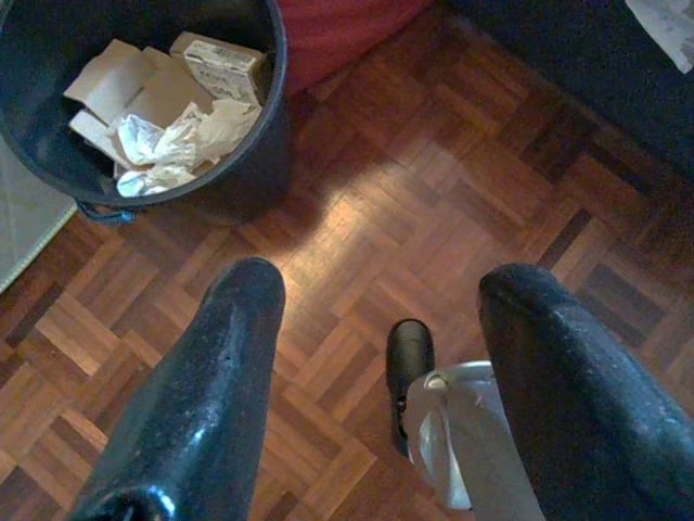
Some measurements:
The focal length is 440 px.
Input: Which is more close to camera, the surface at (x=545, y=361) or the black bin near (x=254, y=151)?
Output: surface at (x=545, y=361)
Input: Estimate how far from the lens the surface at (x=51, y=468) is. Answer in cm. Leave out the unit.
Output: 64.0
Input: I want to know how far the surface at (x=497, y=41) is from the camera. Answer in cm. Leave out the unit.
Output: 66.9
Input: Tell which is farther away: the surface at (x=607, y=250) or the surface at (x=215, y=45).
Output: surface at (x=607, y=250)
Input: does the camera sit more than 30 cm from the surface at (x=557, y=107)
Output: Yep.
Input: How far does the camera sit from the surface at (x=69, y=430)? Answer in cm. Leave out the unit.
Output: 64.5
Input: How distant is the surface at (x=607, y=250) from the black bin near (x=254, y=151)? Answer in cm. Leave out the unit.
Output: 54.1
